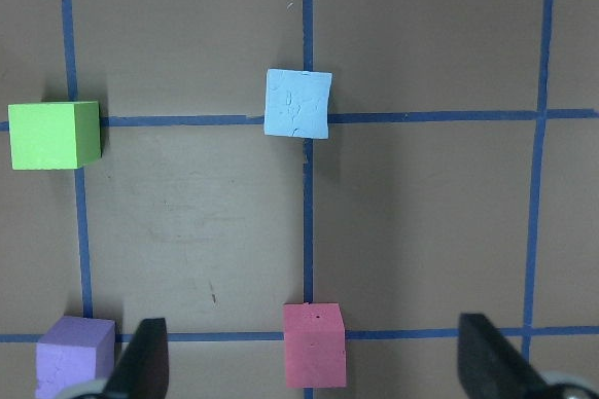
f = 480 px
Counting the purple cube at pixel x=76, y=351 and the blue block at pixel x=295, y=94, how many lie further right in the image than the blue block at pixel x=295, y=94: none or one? none
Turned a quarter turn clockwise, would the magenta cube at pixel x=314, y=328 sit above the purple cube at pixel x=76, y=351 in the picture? no
